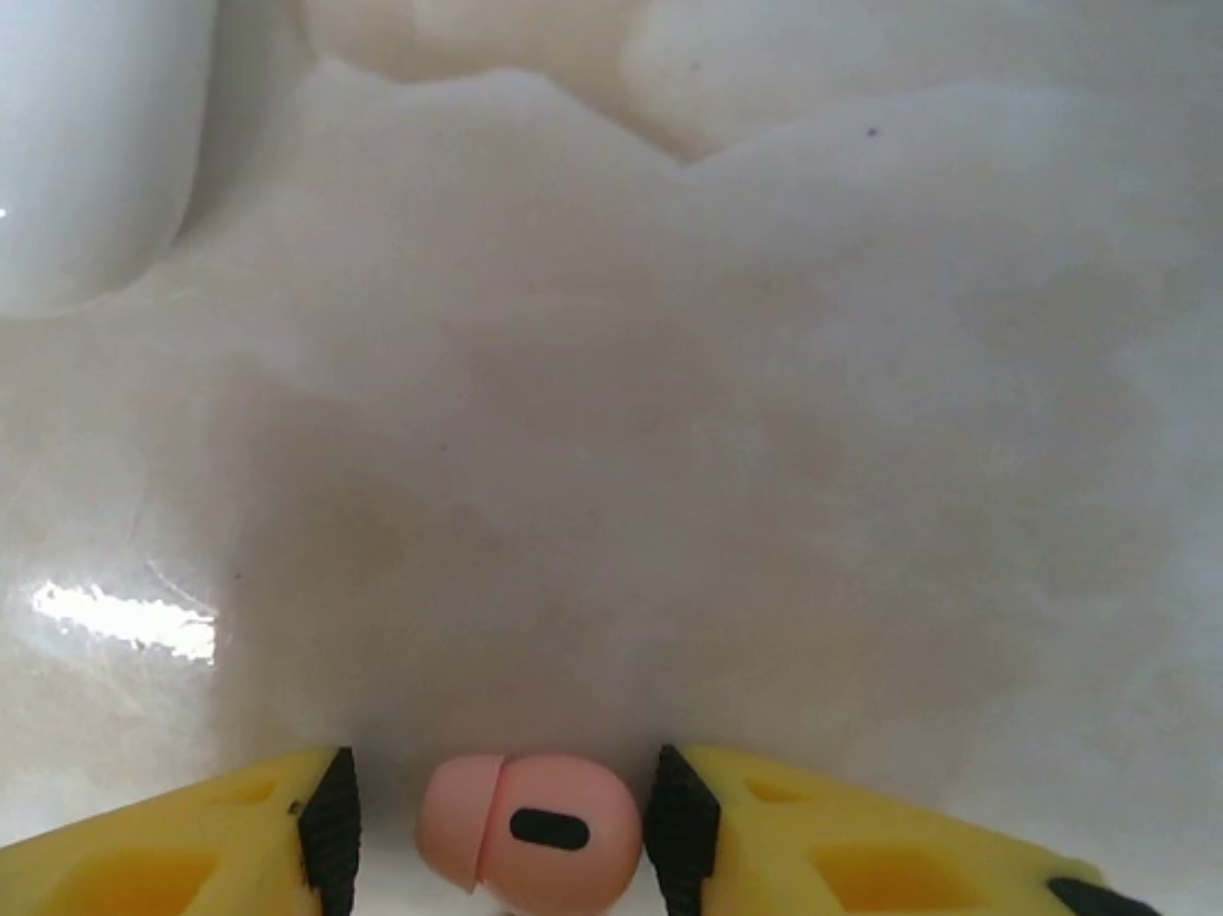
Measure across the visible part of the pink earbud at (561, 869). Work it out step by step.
Actual span ≈ 2.0 cm
Edges: (433, 869), (636, 869)
Span in the image = 636 − 433 = 203 px
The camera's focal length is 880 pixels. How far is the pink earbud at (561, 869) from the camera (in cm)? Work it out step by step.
Depth = focal length × actual span ÷ span in the image = 880 × 2.0 ÷ 203 = 8.7 cm
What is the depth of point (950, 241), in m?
0.08
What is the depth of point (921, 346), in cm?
8.0
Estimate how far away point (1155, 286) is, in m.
0.08
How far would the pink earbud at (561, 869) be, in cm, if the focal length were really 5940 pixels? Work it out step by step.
Depth = focal length × actual span ÷ span in the image = 5940 × 2.0 ÷ 203 = 58.5 cm
